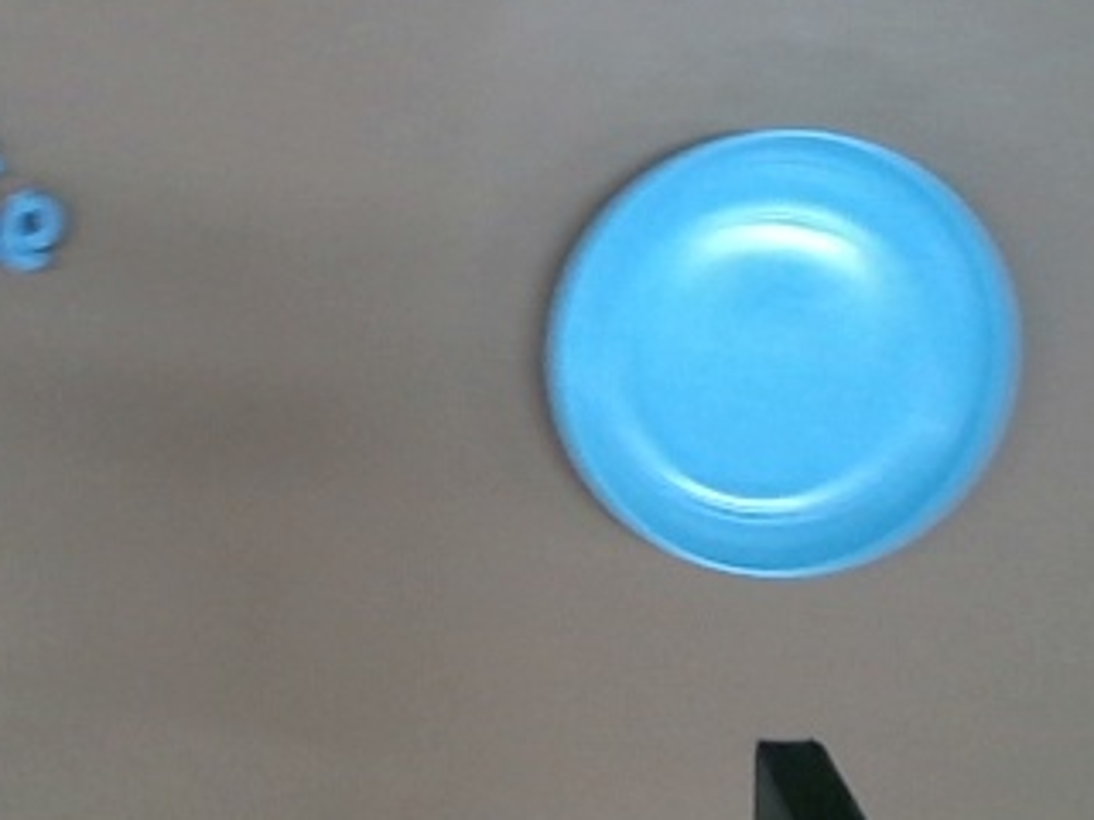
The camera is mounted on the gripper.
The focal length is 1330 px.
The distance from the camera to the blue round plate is 0.589 m.
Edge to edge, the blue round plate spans 0.203 m.
